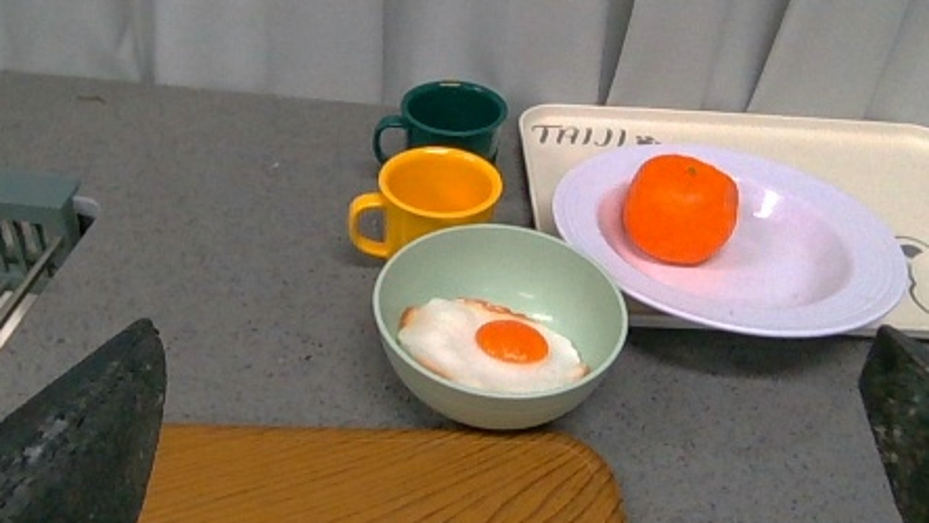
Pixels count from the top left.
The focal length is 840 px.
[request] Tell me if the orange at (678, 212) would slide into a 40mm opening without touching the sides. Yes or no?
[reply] No
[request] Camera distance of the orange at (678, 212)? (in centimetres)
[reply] Around 54cm.
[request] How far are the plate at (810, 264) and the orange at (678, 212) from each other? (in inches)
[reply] Roughly 4in in a straight line.
